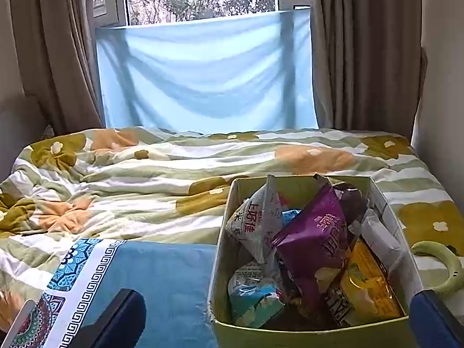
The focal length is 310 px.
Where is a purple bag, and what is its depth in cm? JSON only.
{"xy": [312, 243], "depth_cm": 34.3}
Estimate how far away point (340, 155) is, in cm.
115.6
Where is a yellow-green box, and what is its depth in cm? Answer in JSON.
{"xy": [375, 345], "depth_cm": 31.9}
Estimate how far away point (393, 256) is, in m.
0.36
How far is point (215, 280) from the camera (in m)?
0.35
